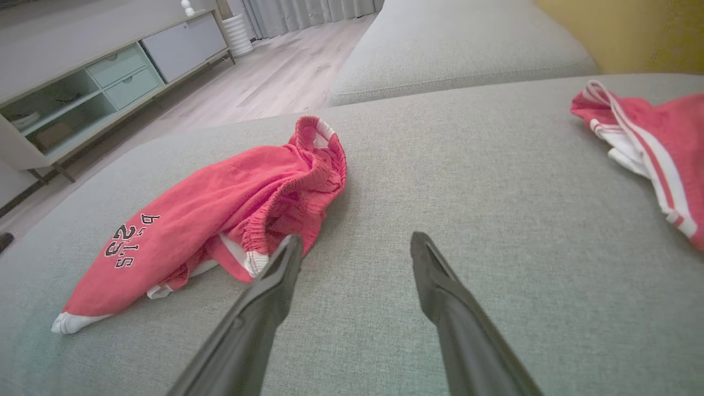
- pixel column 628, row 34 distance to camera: 42.9 cm.
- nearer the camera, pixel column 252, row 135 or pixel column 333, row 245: Pixel column 333, row 245.
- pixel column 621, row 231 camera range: 18.2 cm.
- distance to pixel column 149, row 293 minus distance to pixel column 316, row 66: -178.5 cm.
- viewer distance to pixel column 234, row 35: 283.7 cm.
